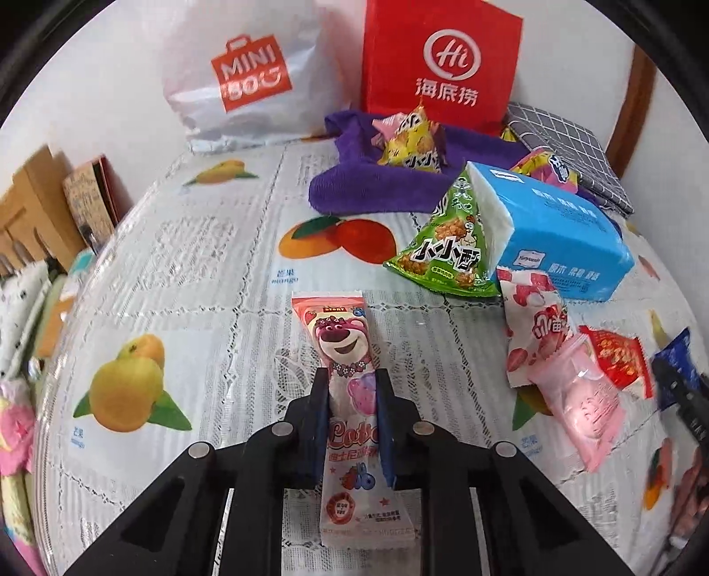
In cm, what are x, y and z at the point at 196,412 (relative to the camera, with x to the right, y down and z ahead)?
(-7.4, 5.1, 11.0)

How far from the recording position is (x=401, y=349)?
0.453 ft

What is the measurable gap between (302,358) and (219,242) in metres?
0.115

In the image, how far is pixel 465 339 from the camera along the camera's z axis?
143 mm

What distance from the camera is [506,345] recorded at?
141mm

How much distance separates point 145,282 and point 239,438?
0.445 ft

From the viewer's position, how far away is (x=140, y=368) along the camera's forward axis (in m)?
0.119

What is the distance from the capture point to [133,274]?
162 mm

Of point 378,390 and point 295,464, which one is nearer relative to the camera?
point 295,464

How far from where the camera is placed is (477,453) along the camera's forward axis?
6.4 centimetres

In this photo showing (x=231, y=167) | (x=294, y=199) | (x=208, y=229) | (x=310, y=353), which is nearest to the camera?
(x=310, y=353)

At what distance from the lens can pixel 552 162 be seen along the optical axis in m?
0.196

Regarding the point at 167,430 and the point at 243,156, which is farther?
the point at 243,156

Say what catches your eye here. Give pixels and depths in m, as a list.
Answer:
- fruit-print table (213,284): 0.158 m
- long pink bear-print packet (348,355): 0.118 m

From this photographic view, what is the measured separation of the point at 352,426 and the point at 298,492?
3.8 centimetres

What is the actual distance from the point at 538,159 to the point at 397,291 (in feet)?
0.789

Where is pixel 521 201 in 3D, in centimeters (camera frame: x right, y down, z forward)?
(10.9, -6.7, 13.7)

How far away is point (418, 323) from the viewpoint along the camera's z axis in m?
0.148
